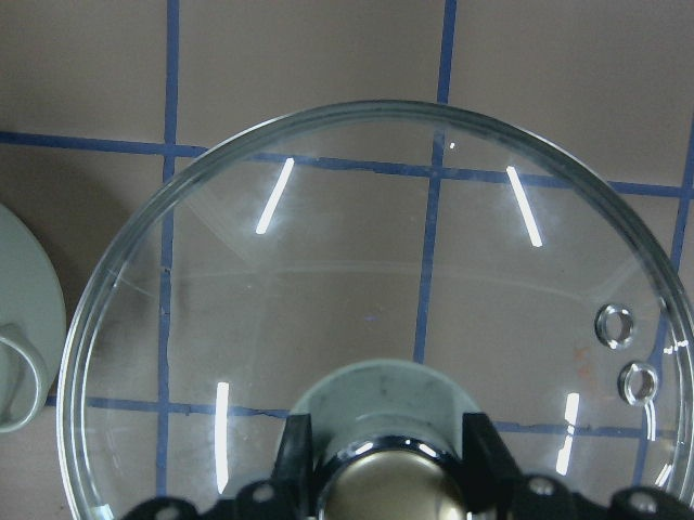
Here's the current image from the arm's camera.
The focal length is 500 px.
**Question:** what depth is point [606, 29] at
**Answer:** roughly 17.2 inches

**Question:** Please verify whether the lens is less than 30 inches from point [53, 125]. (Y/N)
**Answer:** Y

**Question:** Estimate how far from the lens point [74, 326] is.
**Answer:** roughly 7.3 inches

